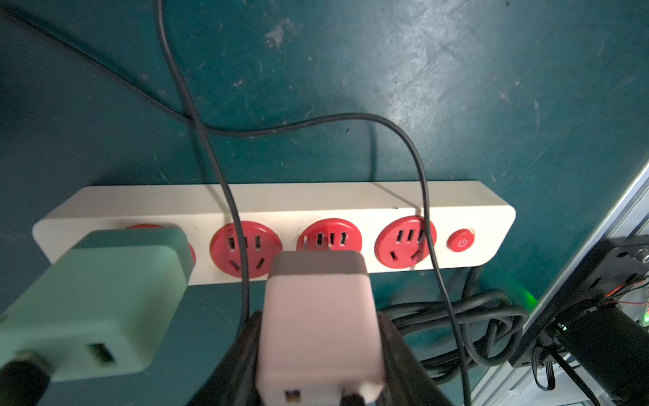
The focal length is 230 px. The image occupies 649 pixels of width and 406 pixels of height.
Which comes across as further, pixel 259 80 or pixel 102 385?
pixel 102 385

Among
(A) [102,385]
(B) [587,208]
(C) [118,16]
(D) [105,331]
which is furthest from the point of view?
(A) [102,385]

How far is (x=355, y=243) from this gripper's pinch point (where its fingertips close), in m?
0.044

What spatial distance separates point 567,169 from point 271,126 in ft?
0.675

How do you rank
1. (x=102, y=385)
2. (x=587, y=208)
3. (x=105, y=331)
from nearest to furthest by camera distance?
(x=105, y=331) → (x=587, y=208) → (x=102, y=385)

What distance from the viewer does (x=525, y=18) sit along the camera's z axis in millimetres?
111

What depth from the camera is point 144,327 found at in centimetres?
7.4

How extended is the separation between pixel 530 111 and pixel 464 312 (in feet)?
0.473

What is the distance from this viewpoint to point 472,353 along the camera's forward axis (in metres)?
0.203

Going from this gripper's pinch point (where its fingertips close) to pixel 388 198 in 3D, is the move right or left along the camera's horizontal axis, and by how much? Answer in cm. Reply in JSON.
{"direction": "right", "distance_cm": 3.8}

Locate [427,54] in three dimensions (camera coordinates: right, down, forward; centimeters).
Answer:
(5.3, -6.6, 11.2)

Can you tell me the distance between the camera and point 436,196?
0.133 meters

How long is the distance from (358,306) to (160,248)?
81 mm

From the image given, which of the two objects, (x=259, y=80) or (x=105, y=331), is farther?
(x=259, y=80)

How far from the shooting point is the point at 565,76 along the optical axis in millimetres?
128

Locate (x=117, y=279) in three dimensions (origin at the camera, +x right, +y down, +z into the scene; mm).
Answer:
(-70, 27, 78)

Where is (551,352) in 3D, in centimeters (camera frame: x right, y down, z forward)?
(28.2, 17.8, 27.7)

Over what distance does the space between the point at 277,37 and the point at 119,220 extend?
0.105m

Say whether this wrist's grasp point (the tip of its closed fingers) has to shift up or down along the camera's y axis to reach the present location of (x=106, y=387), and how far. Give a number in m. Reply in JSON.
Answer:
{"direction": "down", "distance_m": 0.114}

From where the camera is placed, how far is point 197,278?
0.126m

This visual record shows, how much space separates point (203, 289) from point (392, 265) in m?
0.135

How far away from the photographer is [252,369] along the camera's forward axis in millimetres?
73

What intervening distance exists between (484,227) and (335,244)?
9.0 centimetres

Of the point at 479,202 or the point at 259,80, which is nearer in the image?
the point at 259,80

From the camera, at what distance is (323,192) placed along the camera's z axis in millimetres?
130

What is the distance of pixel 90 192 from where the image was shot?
115 millimetres

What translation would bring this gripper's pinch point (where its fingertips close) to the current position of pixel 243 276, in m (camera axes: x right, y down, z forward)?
(-0.037, -0.016, 0.011)
